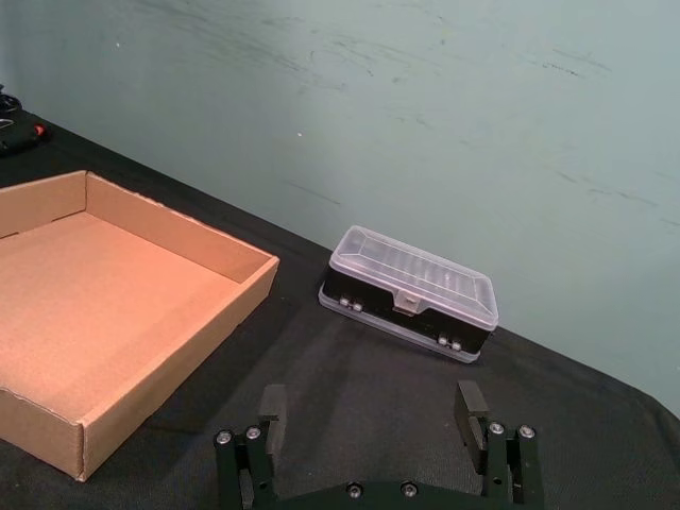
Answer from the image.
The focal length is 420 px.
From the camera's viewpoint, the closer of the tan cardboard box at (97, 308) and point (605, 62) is the tan cardboard box at (97, 308).
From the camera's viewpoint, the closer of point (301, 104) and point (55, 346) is point (55, 346).
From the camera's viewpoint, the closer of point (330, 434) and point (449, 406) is point (330, 434).
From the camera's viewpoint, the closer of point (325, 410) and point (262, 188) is point (325, 410).
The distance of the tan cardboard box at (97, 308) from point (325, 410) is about 175 mm.
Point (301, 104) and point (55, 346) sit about 565 mm from each other.
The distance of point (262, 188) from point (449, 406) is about 580 mm.
